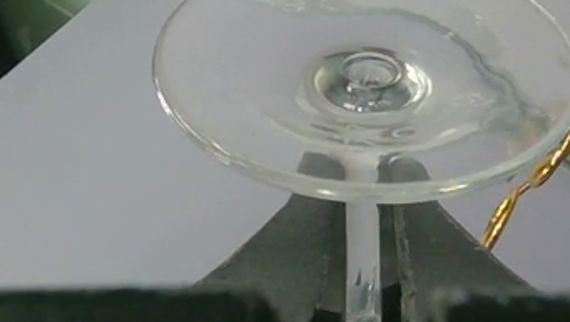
**Question:** what is distance of point (157, 194) to the camera
Give it in inches. Return JSON.
**Answer:** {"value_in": 34.9}

**Question:** Less than 20 inches between the lens and point (122, 217)? Return JSON.
**Answer:** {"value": false}

**Question:** the depth at point (562, 214), in inches? Return JSON.
**Answer:** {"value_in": 35.2}

**Question:** So how far away from us is point (122, 37) in this picture, in inches? Return JSON.
**Answer:** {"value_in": 38.7}

**Question:** How far does point (562, 214) sit from point (157, 194), in inches? Return JSON.
**Answer:** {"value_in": 19.7}

**Question:** For this image, determine the depth of point (540, 189). Give it in inches. Return JSON.
**Answer:** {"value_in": 35.7}

